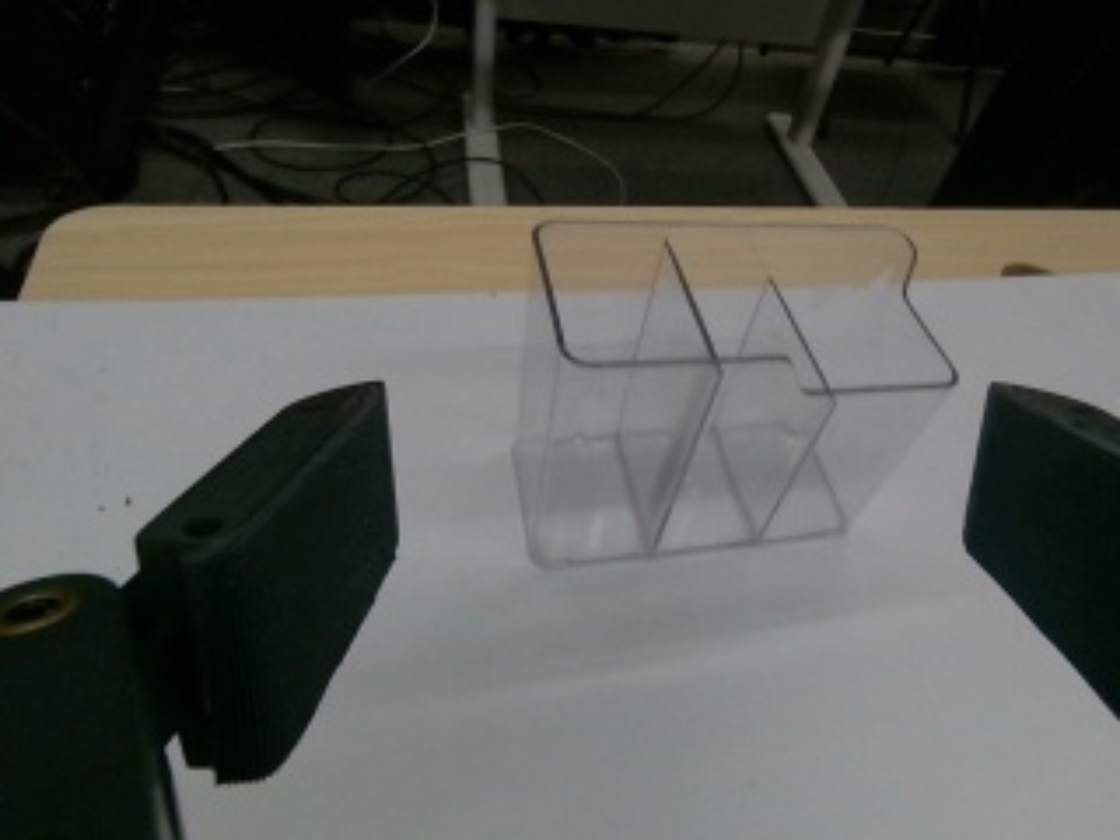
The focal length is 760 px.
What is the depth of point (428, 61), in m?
1.81
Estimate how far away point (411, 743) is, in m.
0.22
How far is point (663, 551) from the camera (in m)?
0.28
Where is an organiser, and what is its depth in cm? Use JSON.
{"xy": [740, 376], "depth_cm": 21.3}
